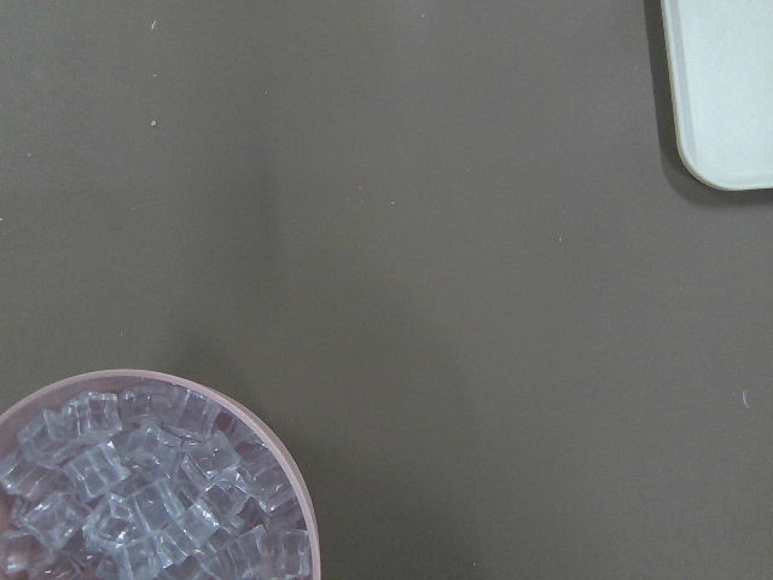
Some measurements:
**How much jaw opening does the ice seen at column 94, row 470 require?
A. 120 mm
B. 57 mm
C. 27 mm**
C. 27 mm

